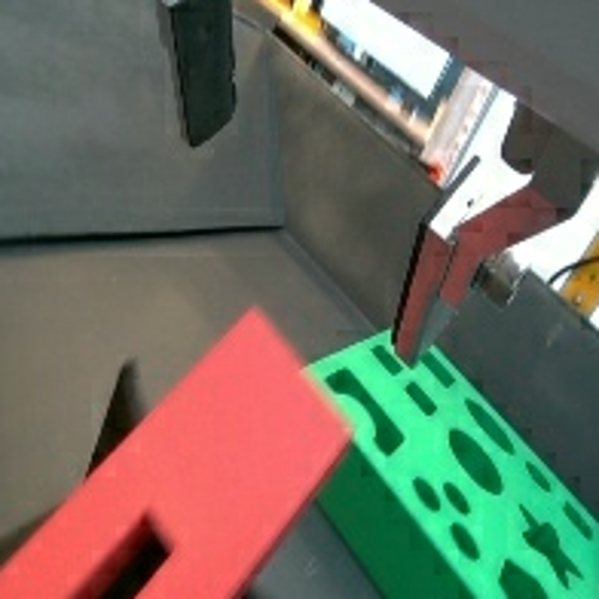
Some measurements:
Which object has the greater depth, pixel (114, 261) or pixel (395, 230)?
pixel (395, 230)
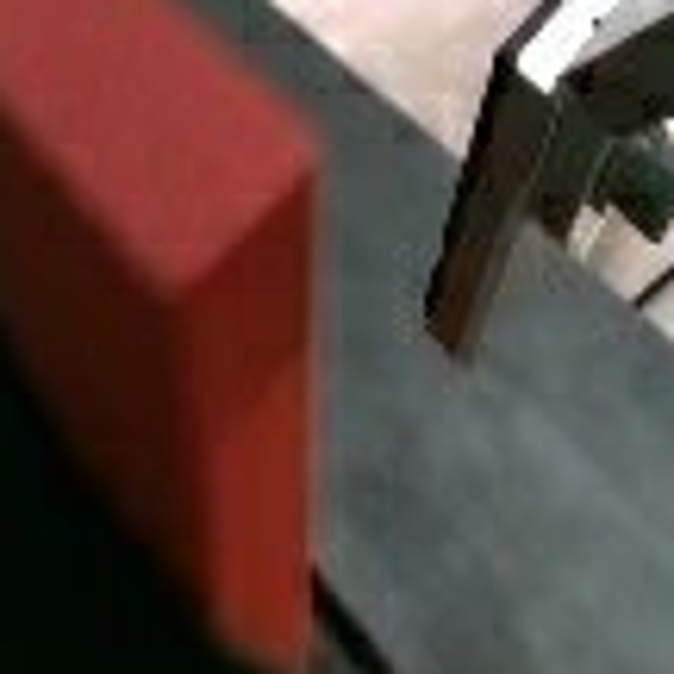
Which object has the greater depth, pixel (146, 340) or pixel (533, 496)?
pixel (533, 496)
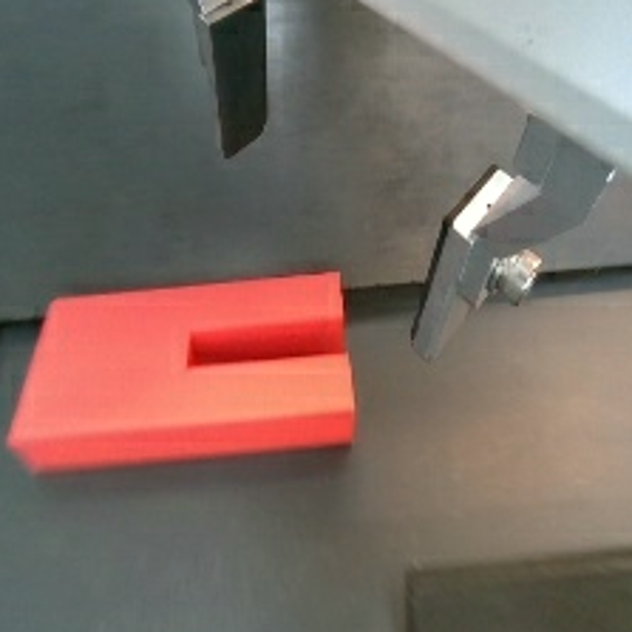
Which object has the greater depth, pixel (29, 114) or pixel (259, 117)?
pixel (29, 114)
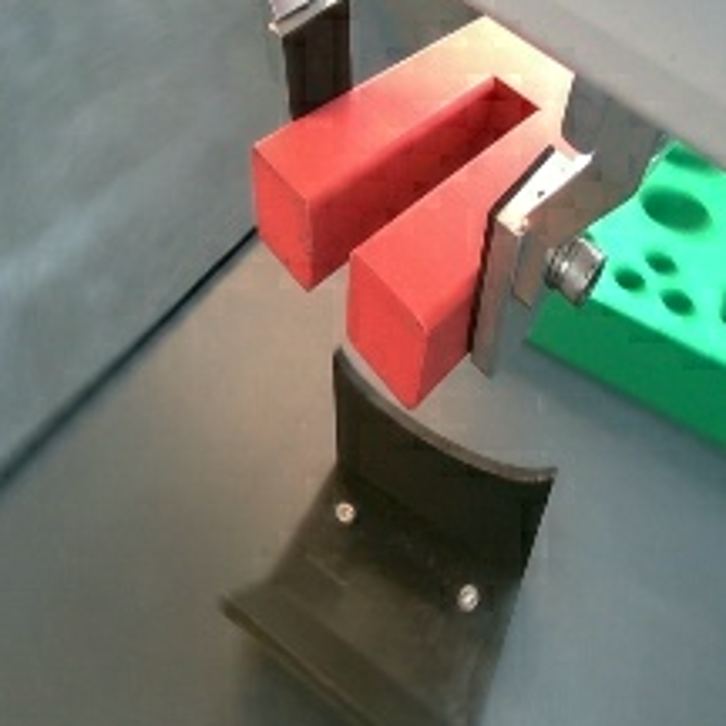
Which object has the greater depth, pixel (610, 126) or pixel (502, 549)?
pixel (502, 549)
